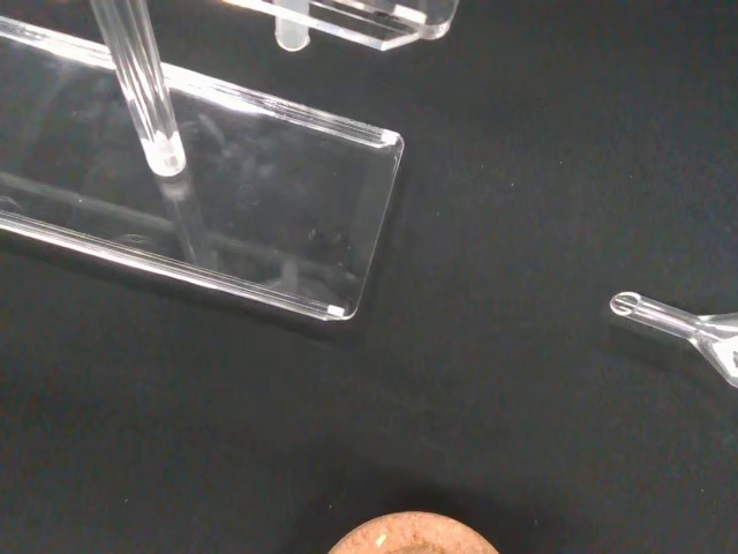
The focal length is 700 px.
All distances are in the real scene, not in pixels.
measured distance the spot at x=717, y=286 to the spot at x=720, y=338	2.7 centimeters
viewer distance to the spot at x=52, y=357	28.6 centimeters
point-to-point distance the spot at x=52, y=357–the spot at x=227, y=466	8.4 centimeters
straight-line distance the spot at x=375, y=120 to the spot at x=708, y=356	18.7 centimeters
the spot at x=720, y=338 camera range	31.7 centimeters
